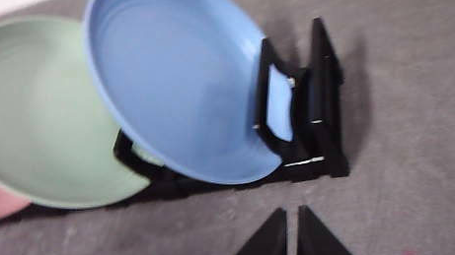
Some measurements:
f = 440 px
In the photo, the blue plate seen at 179,79 is found to the left of the gripper.
Counting only the direction the gripper points, the blue plate seen at 179,79 is ahead of the jaw tips by 0.255m.
